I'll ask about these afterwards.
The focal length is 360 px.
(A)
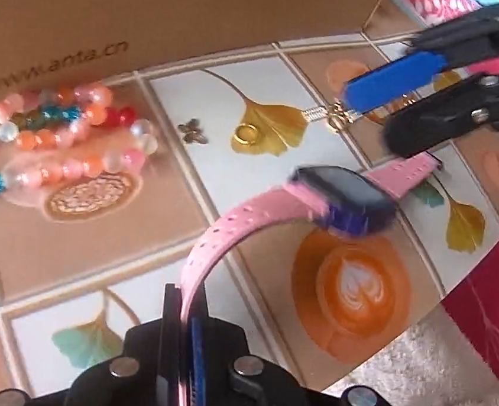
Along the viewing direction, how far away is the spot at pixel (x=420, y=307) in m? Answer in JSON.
{"value_m": 0.169}
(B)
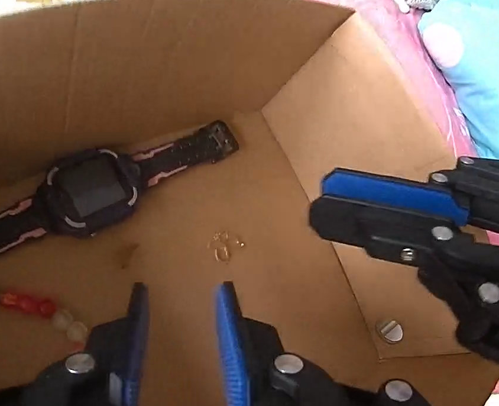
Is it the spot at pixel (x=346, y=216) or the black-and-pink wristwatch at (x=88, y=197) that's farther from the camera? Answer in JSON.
{"value": "black-and-pink wristwatch at (x=88, y=197)"}
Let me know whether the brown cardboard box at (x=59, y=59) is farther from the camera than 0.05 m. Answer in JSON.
{"value": true}
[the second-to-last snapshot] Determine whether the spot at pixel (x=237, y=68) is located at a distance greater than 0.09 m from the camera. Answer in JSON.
{"value": true}
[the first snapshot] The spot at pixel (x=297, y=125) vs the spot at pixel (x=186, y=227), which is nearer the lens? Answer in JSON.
{"value": "spot at pixel (x=186, y=227)"}
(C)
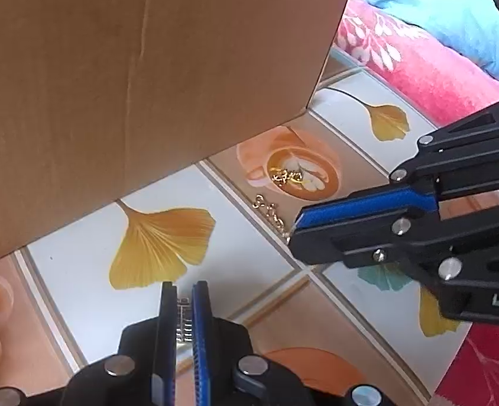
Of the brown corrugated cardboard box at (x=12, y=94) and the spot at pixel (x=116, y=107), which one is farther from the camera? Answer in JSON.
{"value": "spot at pixel (x=116, y=107)"}
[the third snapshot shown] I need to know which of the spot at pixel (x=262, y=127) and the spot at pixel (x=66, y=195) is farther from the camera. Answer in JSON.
{"value": "spot at pixel (x=262, y=127)"}
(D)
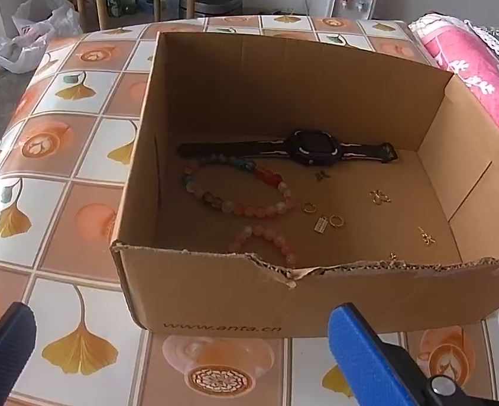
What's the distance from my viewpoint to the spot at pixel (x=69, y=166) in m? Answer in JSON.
{"value_m": 0.319}
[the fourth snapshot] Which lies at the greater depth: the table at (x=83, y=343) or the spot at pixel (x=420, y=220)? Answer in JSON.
{"value": "spot at pixel (x=420, y=220)"}
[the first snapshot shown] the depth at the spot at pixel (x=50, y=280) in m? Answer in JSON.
{"value_m": 0.127}
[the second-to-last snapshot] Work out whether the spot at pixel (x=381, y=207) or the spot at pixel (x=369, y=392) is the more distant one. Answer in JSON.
{"value": "spot at pixel (x=381, y=207)"}
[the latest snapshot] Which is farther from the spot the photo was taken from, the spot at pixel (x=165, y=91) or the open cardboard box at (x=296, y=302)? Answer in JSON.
{"value": "spot at pixel (x=165, y=91)"}
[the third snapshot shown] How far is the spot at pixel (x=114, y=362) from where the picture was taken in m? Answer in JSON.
{"value_m": 0.074}
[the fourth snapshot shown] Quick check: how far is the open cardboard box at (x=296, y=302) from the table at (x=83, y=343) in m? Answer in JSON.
{"value_m": 0.148}
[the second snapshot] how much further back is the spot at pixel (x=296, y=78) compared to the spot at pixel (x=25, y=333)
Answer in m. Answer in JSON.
{"value_m": 0.090}
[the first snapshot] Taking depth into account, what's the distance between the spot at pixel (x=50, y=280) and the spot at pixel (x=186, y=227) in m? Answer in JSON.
{"value_m": 0.062}
